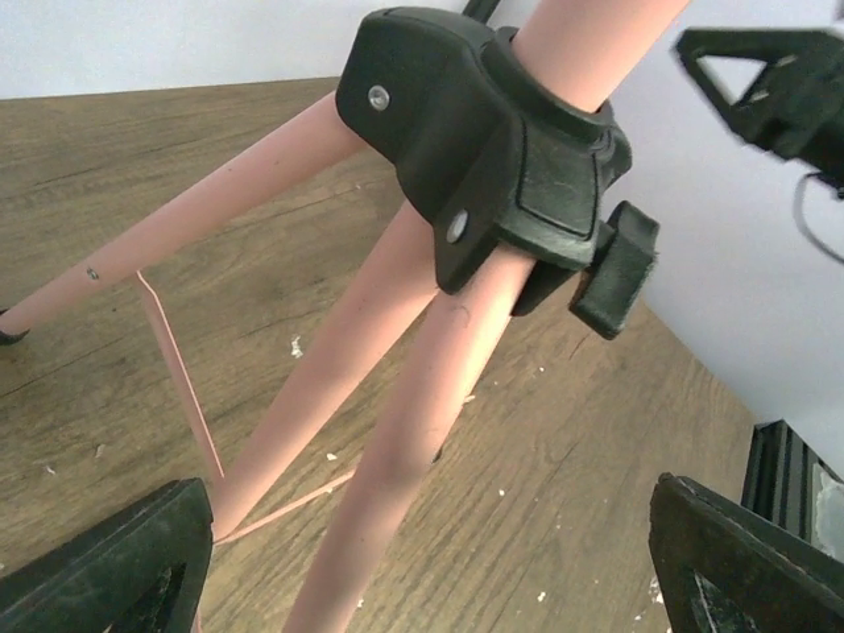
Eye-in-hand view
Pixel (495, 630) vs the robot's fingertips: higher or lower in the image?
lower
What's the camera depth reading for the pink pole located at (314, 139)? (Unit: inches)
5 inches
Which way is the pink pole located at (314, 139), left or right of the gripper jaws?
left
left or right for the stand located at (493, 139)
right
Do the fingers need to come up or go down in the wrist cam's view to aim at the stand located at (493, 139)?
up
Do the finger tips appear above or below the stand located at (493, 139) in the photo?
below
